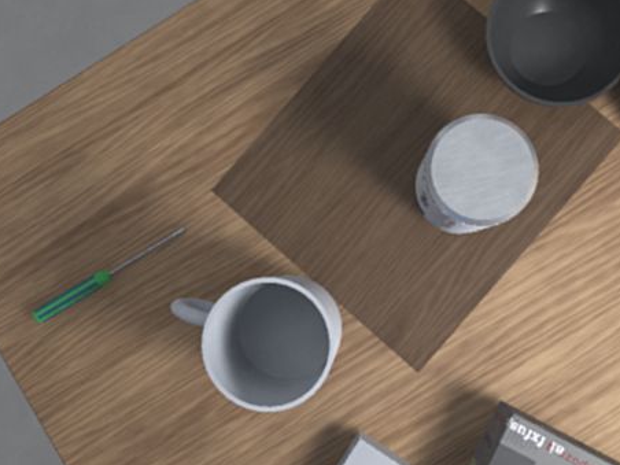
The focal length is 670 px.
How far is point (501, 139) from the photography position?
427 mm

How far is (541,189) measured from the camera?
20.89 inches

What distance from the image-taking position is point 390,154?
54.3 cm

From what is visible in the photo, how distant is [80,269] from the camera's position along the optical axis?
56.3 cm

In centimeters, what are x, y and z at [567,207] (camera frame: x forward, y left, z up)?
(52.9, -20.8, 2.0)

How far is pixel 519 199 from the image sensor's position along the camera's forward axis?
42.4 centimetres

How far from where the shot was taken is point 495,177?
426 millimetres

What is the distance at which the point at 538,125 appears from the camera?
533 millimetres

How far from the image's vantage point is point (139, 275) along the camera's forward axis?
0.558m

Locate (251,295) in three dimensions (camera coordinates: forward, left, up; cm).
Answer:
(54.4, 4.7, -5.1)

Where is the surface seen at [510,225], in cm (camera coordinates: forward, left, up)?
(53.2, -16.2, 0.6)

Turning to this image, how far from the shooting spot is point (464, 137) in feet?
1.409
